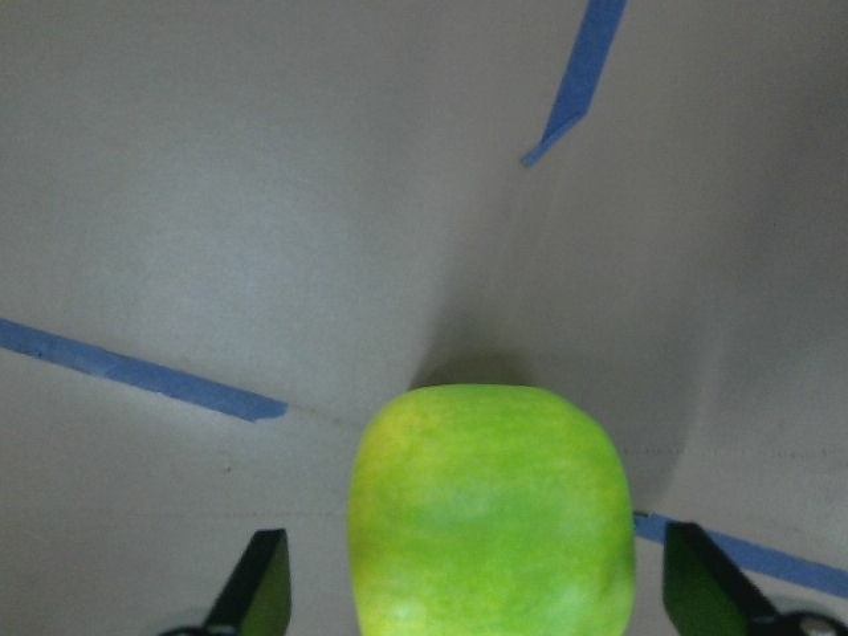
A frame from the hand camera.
How far off are the gripper fingertips from the lime green apple, in millimetres? Number only.
30
